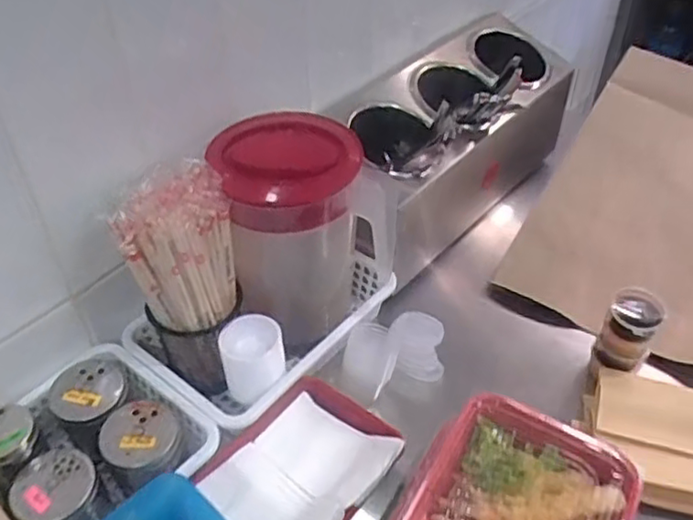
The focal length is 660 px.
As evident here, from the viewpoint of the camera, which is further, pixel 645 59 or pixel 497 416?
pixel 645 59

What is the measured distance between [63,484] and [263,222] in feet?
0.84

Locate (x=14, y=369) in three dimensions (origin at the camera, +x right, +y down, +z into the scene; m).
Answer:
(-0.300, 0.099, 0.597)

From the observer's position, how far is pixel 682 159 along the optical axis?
2.590ft

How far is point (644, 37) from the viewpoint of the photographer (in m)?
1.36

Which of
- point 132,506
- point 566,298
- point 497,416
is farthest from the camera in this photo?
point 566,298

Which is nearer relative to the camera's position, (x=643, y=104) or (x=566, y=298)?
(x=566, y=298)

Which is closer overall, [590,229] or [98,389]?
[98,389]

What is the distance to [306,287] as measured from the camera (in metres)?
0.68

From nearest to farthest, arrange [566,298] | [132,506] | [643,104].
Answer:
[132,506] < [566,298] < [643,104]

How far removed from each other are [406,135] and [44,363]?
1.497 ft

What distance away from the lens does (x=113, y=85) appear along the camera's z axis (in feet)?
1.79

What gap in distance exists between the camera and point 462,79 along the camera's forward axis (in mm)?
795

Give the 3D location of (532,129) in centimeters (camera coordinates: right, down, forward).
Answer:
(29.7, -20.9, 106.0)

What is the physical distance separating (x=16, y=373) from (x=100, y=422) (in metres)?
0.10

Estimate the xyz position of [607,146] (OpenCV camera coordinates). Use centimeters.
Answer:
(31.0, -13.5, 78.8)

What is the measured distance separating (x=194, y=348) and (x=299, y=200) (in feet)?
0.60

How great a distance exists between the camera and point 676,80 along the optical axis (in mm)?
829

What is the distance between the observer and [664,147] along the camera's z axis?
80.0 centimetres

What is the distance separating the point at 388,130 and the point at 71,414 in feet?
1.49

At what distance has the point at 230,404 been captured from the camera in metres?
0.65

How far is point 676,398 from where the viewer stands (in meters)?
0.62

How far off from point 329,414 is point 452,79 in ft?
1.37
